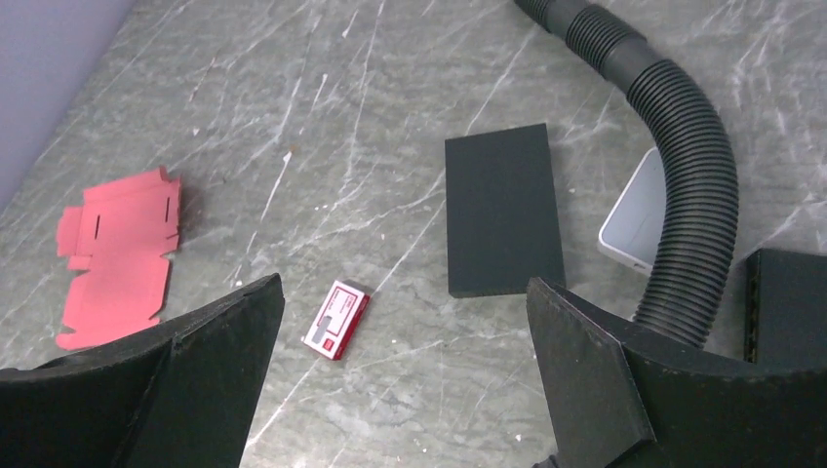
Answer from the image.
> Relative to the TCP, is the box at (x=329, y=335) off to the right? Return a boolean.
false
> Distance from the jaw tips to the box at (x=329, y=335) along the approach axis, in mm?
102 millimeters
